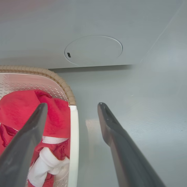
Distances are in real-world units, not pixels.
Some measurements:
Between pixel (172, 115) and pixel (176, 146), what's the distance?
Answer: 69 millimeters
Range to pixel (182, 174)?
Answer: 268 millimeters
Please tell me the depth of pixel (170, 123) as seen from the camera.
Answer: 309 millimeters
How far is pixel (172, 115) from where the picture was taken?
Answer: 315 millimeters
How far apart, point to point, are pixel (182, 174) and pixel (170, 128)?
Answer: 96 millimeters
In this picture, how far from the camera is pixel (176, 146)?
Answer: 290 millimeters
